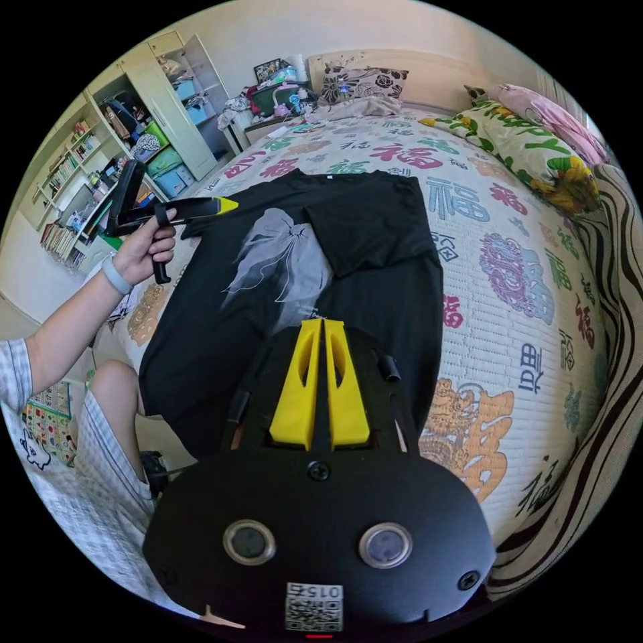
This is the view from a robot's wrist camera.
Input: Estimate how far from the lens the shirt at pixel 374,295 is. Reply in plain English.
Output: It's roughly 21.6cm from the lens.
